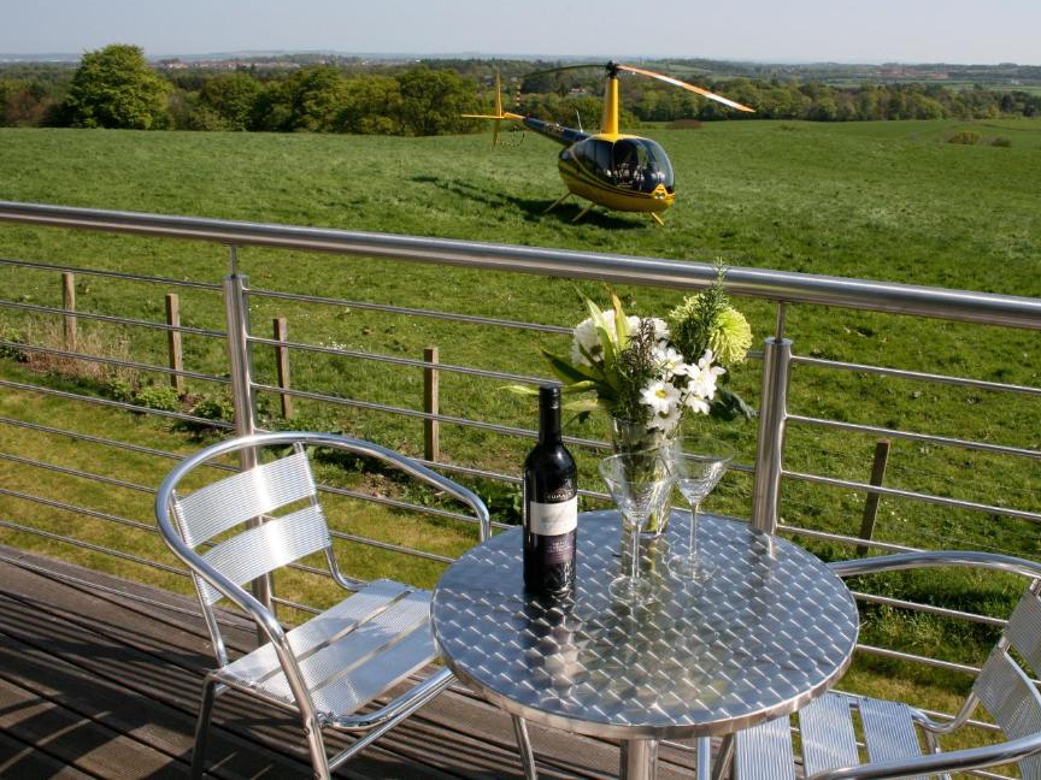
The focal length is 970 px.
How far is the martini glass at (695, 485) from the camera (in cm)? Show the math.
Opposite edges: (705, 438), (681, 572)
True span ~ 24.4 cm
Apparent span = sqrt((705 - 681)**2 + (572 - 438)**2) = 136 px
Distance from the camera = focal length * true span / apparent span = 970 * 24.4 / 136 = 174.0 cm
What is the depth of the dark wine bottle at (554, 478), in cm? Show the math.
Opposite edges: (550, 382), (550, 602)
True span ~ 36.8 cm
Apparent span = 602 - 382 = 220 px
Distance from the camera = focal length * true span / apparent span = 970 * 36.8 / 220 = 162.3 cm
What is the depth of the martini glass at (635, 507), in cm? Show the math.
Opposite edges: (632, 453), (646, 605)
True span ~ 26.1 cm
Apparent span = sqrt((646 - 632)**2 + (605 - 453)**2) = 153 px
Distance from the camera = focal length * true span / apparent span = 970 * 26.1 / 153 = 165.5 cm
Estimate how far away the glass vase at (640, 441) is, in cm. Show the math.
Opposite edges: (614, 417), (661, 533)
True span ~ 21.1 cm
Apparent span = sqrt((661 - 614)**2 + (533 - 417)**2) = 125 px
Distance from the camera = focal length * true span / apparent span = 970 * 21.1 / 125 = 163.7 cm
